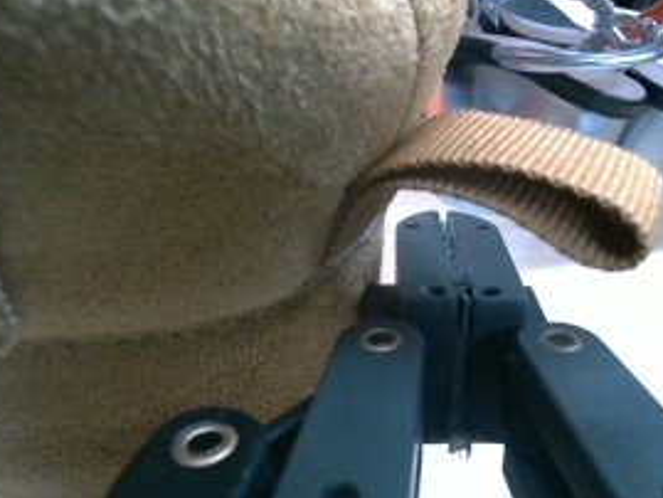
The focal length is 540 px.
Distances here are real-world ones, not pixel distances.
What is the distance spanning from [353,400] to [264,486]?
1.4 centimetres

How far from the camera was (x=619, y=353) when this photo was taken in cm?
20.9

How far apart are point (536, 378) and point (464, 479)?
10.9cm

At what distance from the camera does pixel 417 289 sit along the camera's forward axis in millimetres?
87

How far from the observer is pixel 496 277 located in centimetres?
8.9

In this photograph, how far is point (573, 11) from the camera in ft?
1.703

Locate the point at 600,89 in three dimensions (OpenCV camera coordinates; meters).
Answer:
(0.123, -0.073, 0.232)

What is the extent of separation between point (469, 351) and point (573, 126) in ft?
0.670

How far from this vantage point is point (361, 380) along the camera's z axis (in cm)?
6.8

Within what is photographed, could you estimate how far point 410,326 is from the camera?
0.258 ft

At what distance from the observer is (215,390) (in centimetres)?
9.0

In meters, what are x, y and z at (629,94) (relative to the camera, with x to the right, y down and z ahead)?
(0.141, -0.073, 0.238)

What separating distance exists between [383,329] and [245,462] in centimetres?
2.9

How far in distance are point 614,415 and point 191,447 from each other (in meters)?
0.049

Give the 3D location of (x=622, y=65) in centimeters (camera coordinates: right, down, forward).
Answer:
(12.2, -7.8, 21.2)

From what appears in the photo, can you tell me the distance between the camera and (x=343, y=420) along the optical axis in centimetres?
6.1

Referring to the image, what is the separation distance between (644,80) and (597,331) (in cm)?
14.5

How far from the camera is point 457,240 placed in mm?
106
